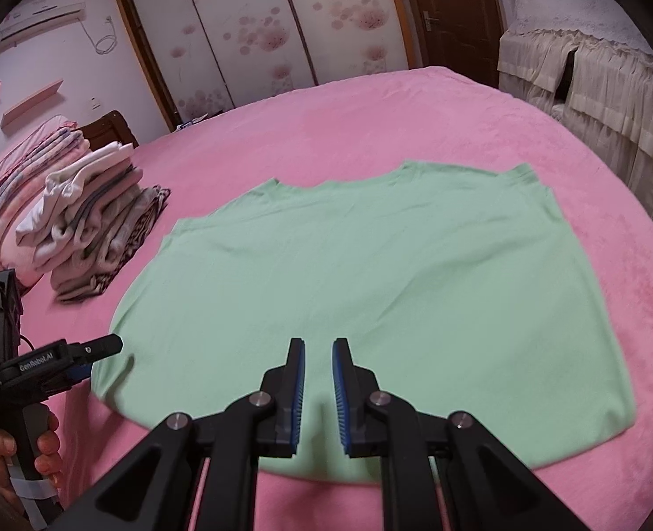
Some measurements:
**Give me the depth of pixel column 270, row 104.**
103.8 centimeters

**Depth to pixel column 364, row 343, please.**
17.8 centimeters

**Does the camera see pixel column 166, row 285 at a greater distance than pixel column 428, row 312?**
yes

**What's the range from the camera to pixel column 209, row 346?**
20.6 centimeters

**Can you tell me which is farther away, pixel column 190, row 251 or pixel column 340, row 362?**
pixel column 190, row 251

